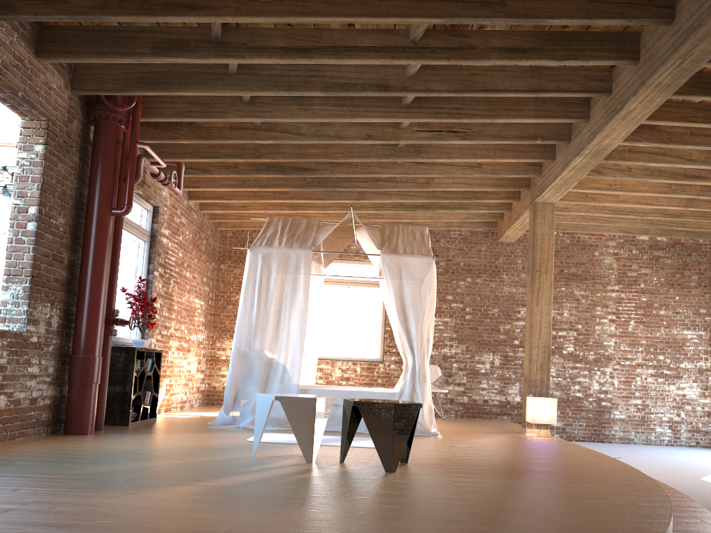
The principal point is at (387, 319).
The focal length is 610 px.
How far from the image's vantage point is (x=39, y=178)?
202 inches

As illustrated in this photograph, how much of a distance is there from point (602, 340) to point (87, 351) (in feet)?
27.5

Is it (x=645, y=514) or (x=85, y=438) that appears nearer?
(x=645, y=514)

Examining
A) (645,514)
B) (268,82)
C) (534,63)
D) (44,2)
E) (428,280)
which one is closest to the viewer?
(645,514)

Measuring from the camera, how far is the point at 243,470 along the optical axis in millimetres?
4081

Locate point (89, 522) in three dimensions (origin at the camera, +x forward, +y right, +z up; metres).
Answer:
(2.59, -1.25, -0.86)

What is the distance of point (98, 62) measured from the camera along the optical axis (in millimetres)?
5558

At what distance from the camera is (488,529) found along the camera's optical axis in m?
2.83

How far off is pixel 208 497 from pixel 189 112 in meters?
4.33

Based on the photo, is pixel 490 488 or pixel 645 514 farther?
pixel 490 488

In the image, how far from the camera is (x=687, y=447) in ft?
34.9

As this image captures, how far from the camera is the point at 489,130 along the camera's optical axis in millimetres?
6794

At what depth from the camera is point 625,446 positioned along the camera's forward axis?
402 inches

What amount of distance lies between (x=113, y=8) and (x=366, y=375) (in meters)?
7.24

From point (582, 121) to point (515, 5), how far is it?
2.13 meters

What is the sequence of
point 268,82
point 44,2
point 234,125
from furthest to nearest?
1. point 234,125
2. point 268,82
3. point 44,2

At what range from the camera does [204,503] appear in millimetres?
3058

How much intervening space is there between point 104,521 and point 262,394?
2.16m

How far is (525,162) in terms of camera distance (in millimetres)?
7983

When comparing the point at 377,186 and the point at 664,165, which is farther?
the point at 377,186

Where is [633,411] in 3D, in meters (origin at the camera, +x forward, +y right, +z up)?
(10.72, 4.34, -1.61)

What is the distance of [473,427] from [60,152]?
19.9ft

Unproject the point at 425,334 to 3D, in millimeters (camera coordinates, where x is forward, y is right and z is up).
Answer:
(7263, 475, -183)
